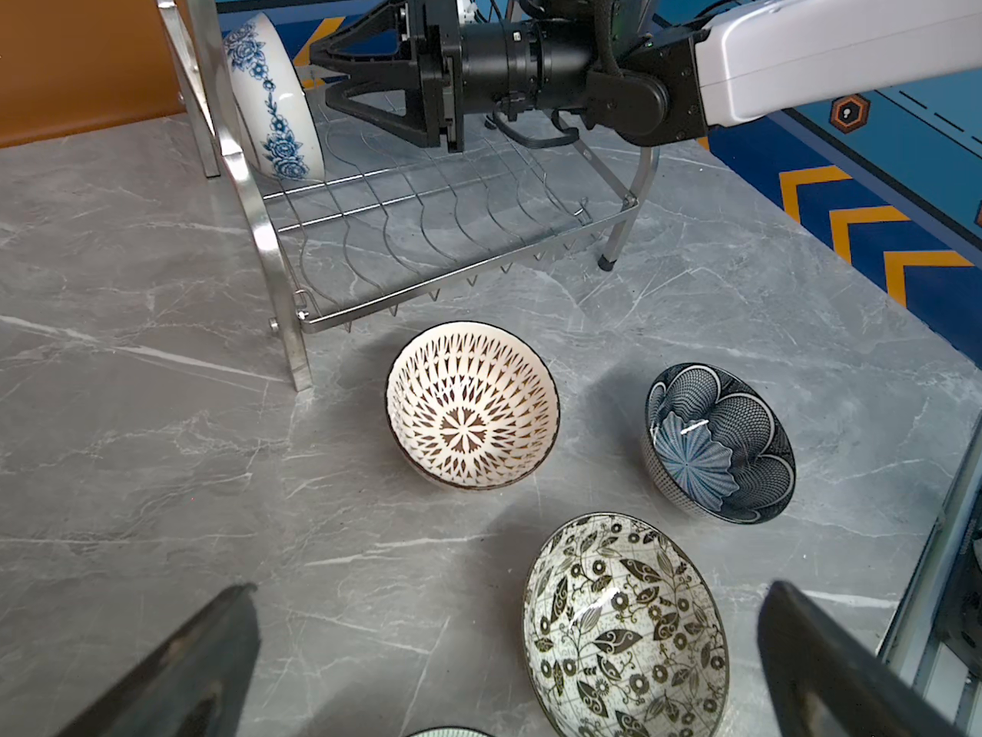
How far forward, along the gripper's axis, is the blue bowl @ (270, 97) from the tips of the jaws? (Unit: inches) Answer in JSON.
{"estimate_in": 12.8}
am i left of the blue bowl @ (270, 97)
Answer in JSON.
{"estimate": false}
